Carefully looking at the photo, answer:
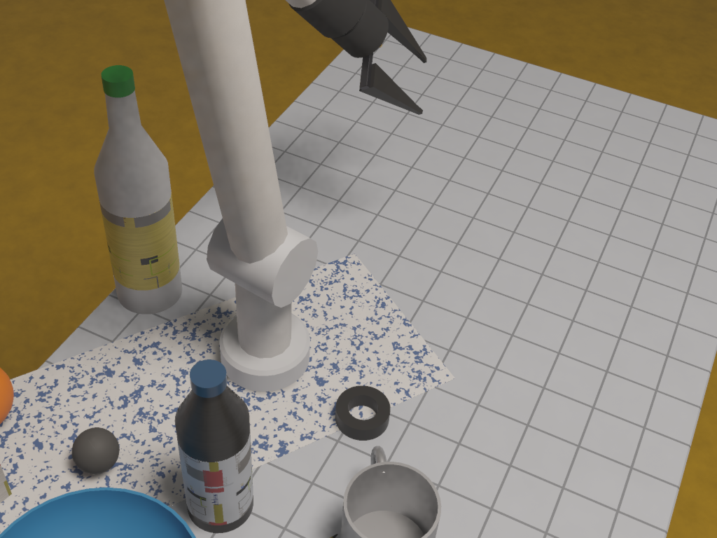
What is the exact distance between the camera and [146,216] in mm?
972

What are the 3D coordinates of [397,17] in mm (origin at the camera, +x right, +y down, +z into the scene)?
(43, -281, 1038)

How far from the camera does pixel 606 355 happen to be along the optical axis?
42.07 inches

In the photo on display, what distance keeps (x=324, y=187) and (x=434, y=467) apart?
0.453m

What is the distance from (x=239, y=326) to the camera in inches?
38.45

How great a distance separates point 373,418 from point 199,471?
21.9 centimetres

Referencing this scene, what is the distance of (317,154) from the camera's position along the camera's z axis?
130.2cm

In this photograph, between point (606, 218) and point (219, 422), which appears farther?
point (606, 218)

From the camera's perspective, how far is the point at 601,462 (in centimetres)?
96.5

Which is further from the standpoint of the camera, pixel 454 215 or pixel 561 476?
pixel 454 215

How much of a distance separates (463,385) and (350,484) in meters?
0.238

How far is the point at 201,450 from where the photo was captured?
2.580ft

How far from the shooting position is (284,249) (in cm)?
88.0

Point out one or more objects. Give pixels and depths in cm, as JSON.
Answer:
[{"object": "mug", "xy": [390, 501], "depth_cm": 89.5}]

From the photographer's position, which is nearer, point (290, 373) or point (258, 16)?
point (290, 373)

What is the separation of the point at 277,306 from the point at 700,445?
1148mm

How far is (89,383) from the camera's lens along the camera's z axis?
1000 mm

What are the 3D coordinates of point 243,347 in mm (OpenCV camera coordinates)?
(-124, 84, 996)
